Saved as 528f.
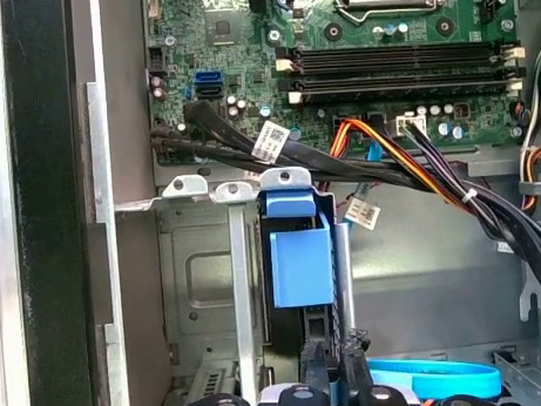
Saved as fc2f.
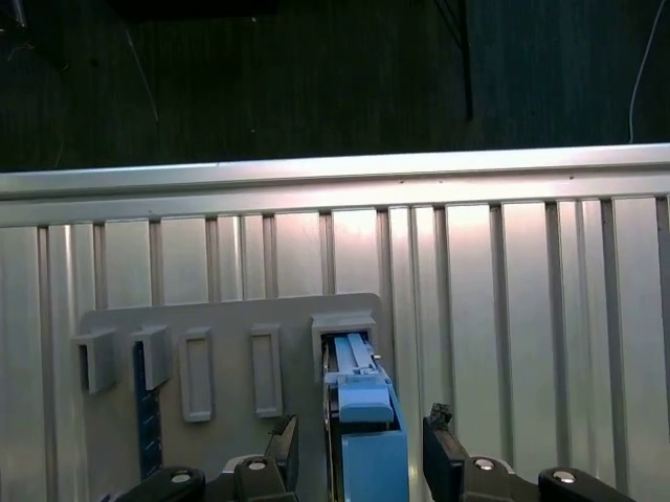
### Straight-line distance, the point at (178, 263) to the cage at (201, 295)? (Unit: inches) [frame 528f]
1.0 in.

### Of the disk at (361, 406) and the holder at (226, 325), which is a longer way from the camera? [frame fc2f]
The holder.

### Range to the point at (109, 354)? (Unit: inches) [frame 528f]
6.0 in.

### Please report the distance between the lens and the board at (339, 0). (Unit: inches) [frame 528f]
11.6 in.

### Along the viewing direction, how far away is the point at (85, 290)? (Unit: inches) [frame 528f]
5.7 in.

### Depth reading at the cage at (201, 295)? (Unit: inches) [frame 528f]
12.5 in.

